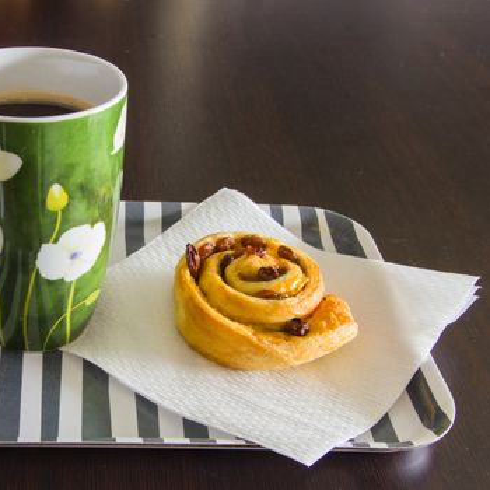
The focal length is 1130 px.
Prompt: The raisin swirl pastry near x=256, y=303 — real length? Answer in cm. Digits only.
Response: 8.9

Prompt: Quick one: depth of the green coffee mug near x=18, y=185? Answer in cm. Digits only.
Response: 47.5

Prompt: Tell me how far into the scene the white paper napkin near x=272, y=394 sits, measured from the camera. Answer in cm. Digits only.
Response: 51.1

